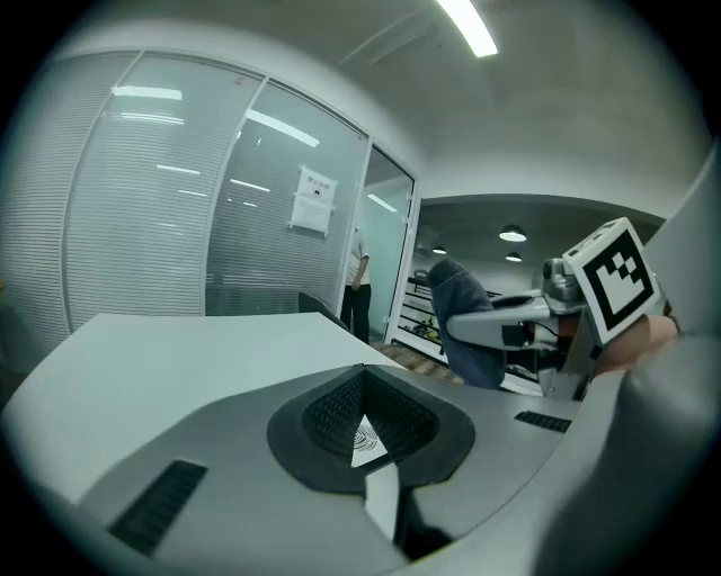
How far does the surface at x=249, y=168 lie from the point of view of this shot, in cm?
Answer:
86.9 centimeters.
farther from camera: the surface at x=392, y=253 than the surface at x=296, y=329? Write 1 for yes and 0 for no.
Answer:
1
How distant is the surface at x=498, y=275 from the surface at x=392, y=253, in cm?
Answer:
286.4 centimeters.
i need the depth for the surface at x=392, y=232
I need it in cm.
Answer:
218.3 centimeters.
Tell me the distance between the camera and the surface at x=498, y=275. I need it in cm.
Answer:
325.2 centimeters.
